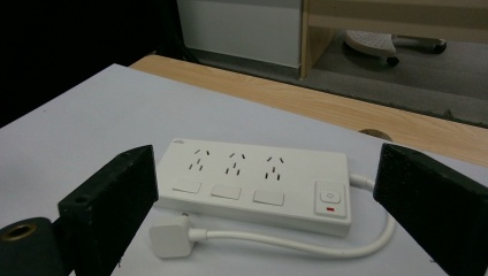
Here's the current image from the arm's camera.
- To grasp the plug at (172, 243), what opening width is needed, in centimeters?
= 3.6
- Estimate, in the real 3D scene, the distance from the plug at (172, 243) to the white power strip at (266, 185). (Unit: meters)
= 0.104
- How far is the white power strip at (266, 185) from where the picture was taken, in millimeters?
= 256
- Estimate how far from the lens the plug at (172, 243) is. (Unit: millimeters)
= 228
